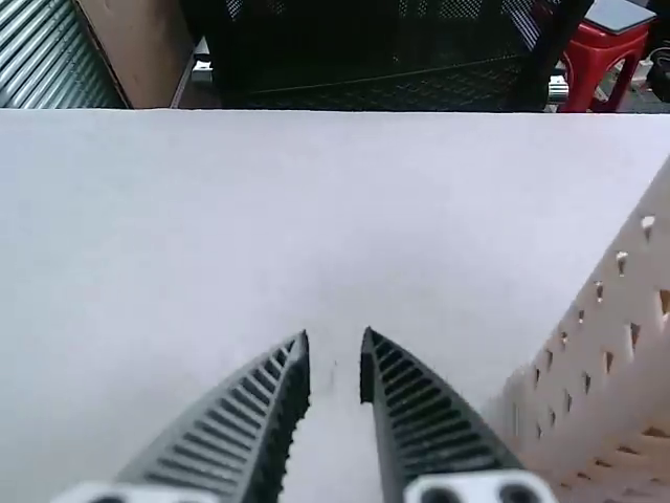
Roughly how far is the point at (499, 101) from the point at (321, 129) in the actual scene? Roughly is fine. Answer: approx. 37 centimeters
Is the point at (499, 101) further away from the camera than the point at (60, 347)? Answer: yes
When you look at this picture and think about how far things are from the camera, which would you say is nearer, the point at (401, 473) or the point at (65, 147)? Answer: the point at (401, 473)
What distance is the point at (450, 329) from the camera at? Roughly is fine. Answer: approx. 26 centimeters
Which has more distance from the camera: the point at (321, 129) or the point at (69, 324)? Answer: the point at (321, 129)
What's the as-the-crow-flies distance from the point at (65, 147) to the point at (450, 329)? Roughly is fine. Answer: approx. 30 centimeters
